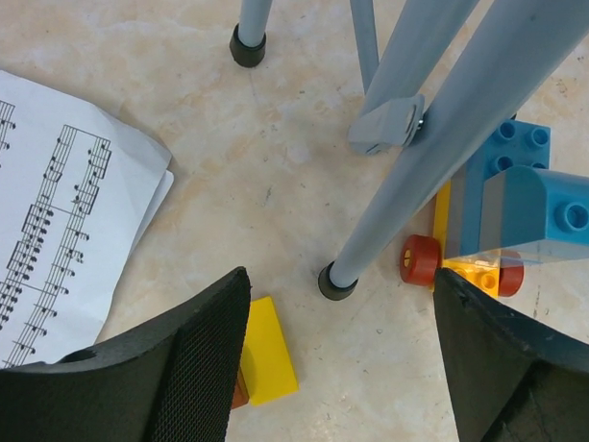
Distance from the blue toy brick car seen at (543, 207) to pixel (126, 296)? Answer in a sentence. It comes to 20.0 centimeters.
What is the distance between the camera and the blue toy brick car seen at (543, 207)? Answer in a sentence. That's 12.6 centimeters.
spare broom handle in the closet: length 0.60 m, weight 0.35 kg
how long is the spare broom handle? The spare broom handle is 0.60 m long.
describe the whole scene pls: Grey tubular legs with black end caps stand on a beige, stone-look floor. Printed sheet music lies on the left, a blue and yellow toy brick build with red wheels is on the right, and a yellow brick sits near the left gripper finger. The two dark gripper fingers come in from the bottom edge and look open.
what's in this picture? A wrist-camera view of a beige floor with sheet music, grey metal legs with black feet, and some toy bricks, with two black gripper fingers at the bottom.
How far back from the lens is pixel (454, 345)? Answer in a sentence. I'd estimate 11.5 centimeters.
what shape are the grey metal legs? They're long, straight round tubes.
